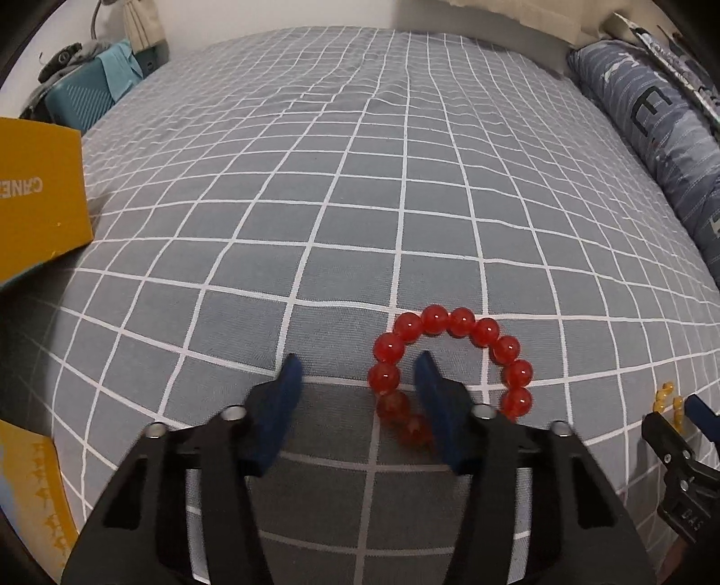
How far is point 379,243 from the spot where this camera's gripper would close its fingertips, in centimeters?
7.0

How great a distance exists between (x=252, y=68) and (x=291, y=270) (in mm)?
605

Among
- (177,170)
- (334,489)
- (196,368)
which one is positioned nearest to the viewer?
(334,489)

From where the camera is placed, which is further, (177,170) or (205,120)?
(205,120)

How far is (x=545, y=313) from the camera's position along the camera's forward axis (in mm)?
131

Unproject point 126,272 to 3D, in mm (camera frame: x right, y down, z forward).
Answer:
(-159, -16, 141)

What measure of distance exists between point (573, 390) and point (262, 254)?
18.7 cm

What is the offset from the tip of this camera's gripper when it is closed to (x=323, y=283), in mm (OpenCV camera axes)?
(-17, -41, 9)

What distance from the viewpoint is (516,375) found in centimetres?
10.7

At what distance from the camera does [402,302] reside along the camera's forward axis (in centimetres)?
13.4

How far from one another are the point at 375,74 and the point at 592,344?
1.653 feet

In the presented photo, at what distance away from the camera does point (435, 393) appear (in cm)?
8.6

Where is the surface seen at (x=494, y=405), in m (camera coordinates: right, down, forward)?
(0.061, 0.049, 0.105)

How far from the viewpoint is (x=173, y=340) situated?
118 mm

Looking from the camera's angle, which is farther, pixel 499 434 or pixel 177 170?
pixel 177 170

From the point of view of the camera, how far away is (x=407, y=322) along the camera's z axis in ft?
0.395

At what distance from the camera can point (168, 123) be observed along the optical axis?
0.303 m

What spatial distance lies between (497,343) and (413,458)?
0.065 metres

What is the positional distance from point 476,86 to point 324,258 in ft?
1.654

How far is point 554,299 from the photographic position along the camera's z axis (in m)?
0.136

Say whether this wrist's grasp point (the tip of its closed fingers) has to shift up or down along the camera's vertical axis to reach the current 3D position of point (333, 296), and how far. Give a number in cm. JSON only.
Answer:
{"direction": "up", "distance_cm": 3.4}

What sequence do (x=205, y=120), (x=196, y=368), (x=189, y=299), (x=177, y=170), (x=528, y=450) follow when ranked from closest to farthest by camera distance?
(x=528, y=450)
(x=196, y=368)
(x=189, y=299)
(x=177, y=170)
(x=205, y=120)

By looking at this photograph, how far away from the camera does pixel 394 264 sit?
0.148m

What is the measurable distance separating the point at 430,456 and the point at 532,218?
184mm

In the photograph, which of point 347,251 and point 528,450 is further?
point 347,251

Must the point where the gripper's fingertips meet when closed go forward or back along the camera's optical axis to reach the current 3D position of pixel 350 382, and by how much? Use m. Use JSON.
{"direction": "back", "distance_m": 0.019}

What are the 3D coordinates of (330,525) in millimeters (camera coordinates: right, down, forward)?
(-10, 88, 78)
